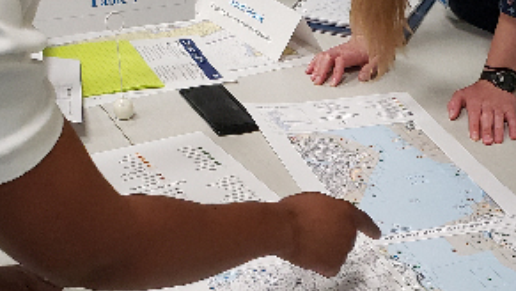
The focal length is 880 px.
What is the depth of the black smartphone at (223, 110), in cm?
121.0
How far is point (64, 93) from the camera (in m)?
1.25
